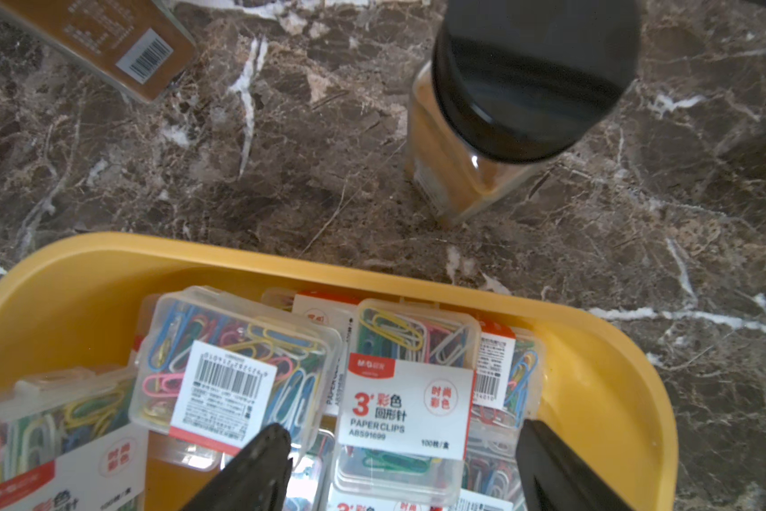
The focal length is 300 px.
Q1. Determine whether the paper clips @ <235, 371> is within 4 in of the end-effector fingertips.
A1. yes

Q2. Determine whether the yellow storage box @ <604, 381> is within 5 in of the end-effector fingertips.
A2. yes

